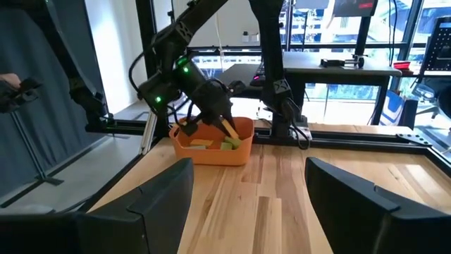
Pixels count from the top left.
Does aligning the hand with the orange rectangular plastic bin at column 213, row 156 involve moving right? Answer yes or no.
No
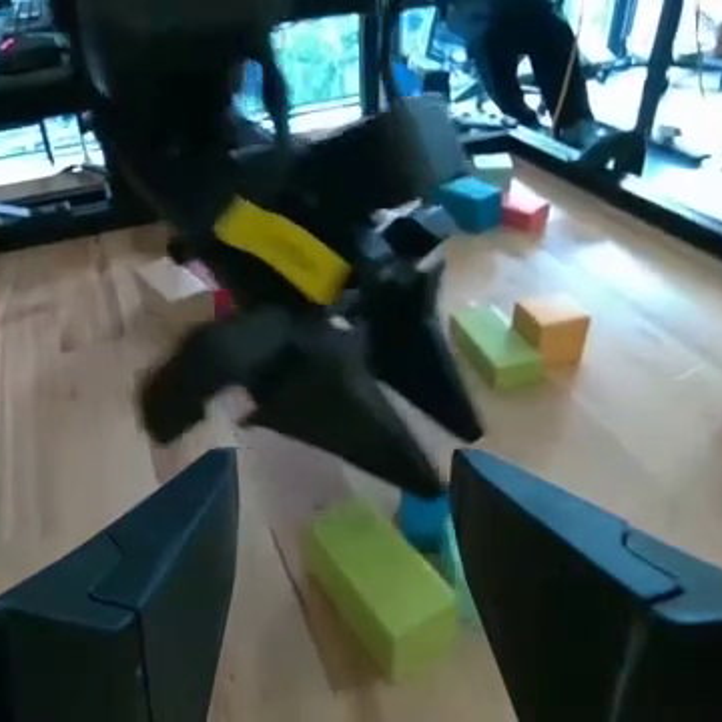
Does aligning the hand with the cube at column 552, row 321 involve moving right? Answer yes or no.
Yes
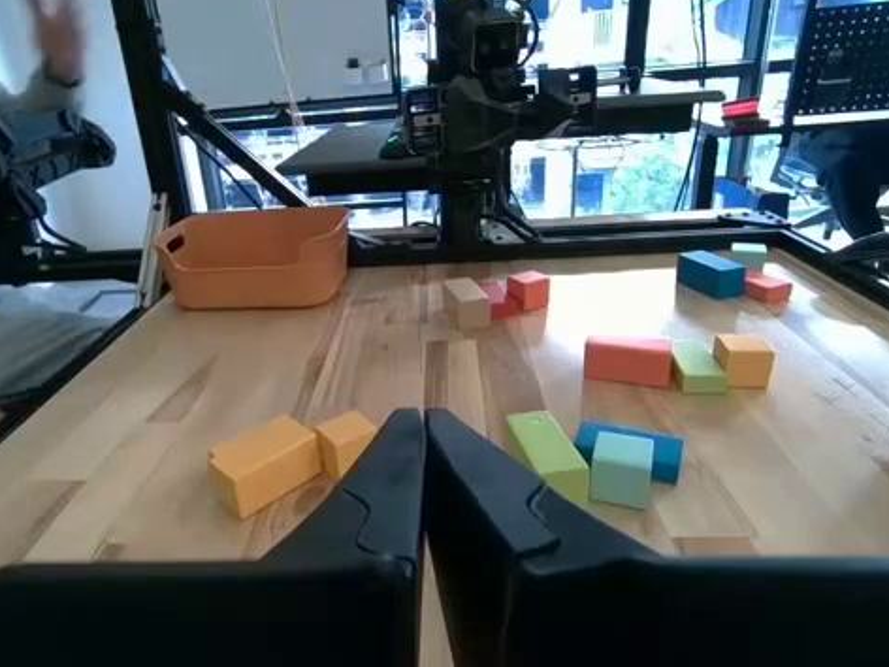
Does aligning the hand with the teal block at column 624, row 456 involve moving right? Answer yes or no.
Yes
